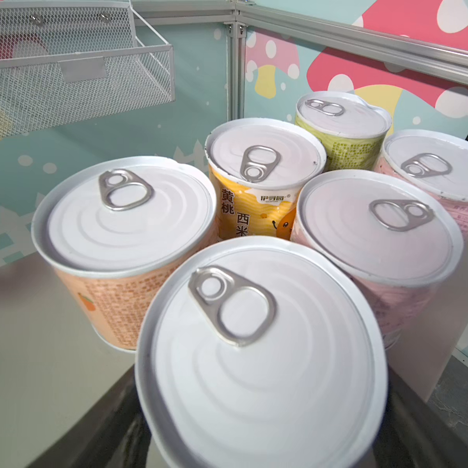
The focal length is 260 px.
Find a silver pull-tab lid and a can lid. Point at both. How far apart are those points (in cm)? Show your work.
Silver pull-tab lid: at (210, 301), depth ≈ 9.1 cm
Can lid: at (436, 160), depth ≈ 16.8 cm
Difference in the image plane ≈ 14.5 cm
Depth difference = 16.8 − 9.1 = 7.7 cm
Distance = √(difference in the image plane² + depth difference²) = √(14.5² + 7.7²) = 16.4 cm
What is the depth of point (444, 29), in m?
0.363
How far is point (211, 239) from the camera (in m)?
0.120
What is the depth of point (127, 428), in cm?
8.1
